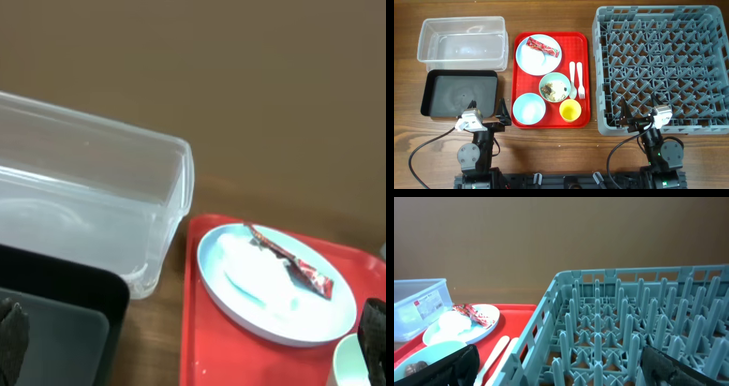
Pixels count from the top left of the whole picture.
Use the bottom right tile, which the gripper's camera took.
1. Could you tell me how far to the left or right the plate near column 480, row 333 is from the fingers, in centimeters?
Left by 20.1 cm.
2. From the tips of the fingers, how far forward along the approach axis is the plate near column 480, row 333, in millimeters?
267 mm.
